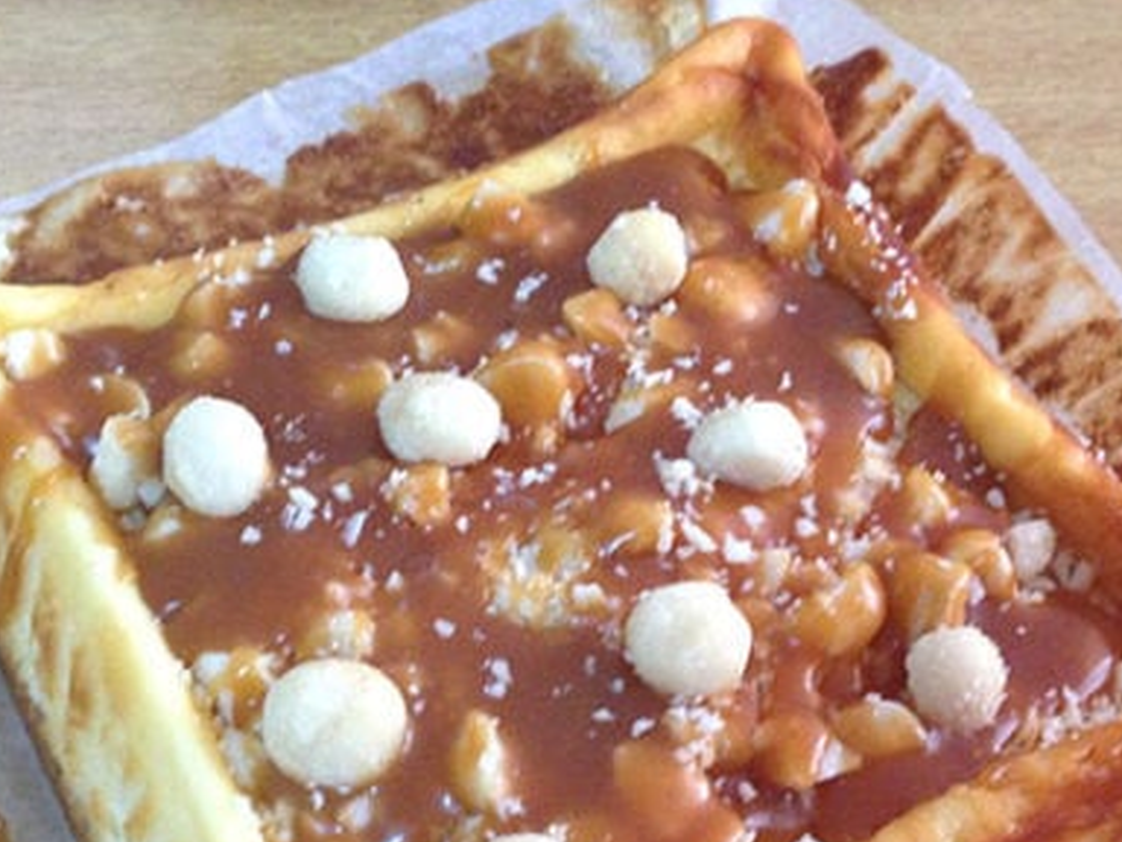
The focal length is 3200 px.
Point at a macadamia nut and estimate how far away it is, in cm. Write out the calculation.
Position in the image: (334, 723)
Edges: (261, 723), (404, 723)
Apparent size = 404 - 261 = 143 px
Real size ≈ 2.0 cm
Distance from the camera = focal length × real size / apparent size = 3200 × 2.0 / 143 = 44.8 cm
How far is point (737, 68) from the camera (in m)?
0.552
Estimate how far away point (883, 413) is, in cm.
50.4
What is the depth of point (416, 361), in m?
0.500
